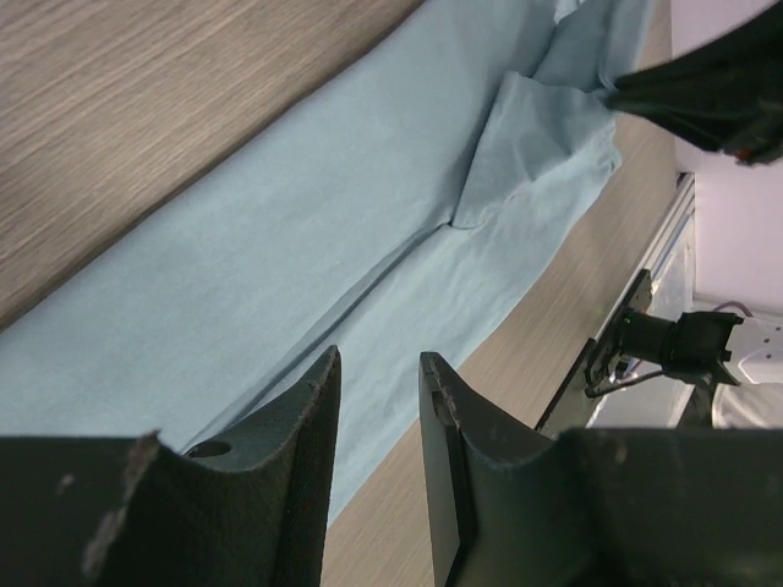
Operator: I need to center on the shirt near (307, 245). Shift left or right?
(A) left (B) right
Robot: A
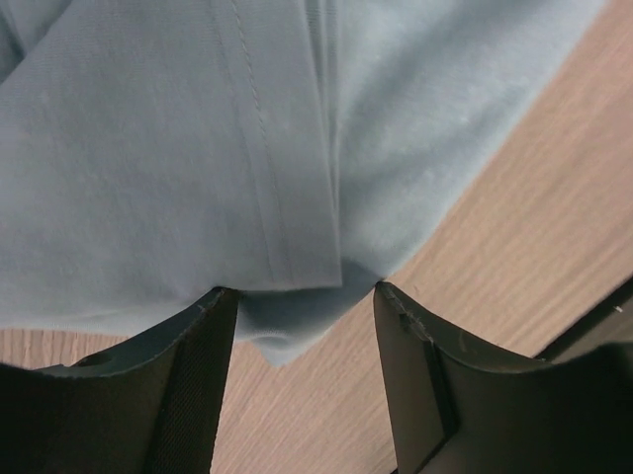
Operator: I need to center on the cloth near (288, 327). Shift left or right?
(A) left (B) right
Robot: A
